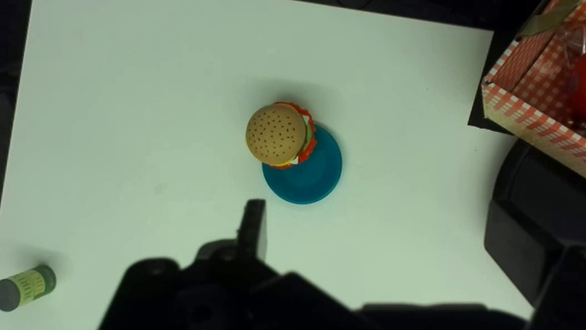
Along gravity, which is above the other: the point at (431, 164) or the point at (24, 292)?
the point at (24, 292)
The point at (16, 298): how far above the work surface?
5.9cm
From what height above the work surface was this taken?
49.3cm
